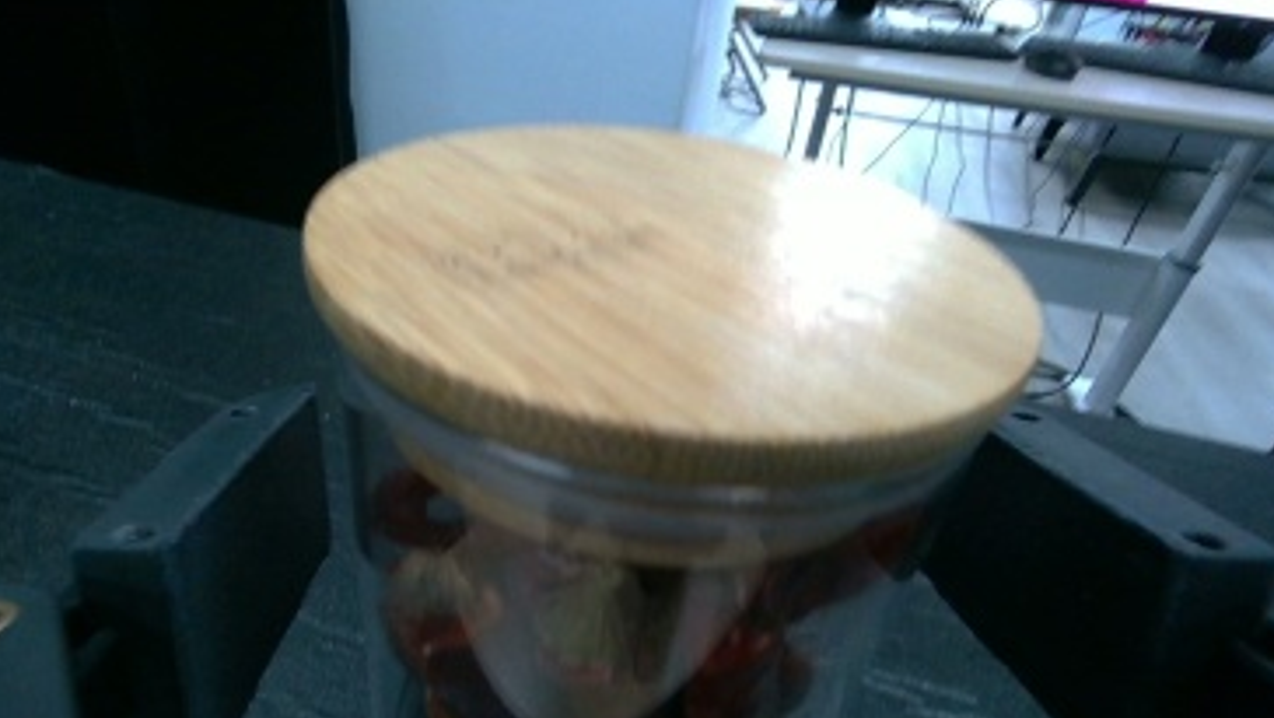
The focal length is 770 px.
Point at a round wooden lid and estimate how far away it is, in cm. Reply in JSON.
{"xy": [684, 309], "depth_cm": 5.4}
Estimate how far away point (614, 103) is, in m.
1.613
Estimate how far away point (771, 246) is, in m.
0.065
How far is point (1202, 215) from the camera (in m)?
1.473
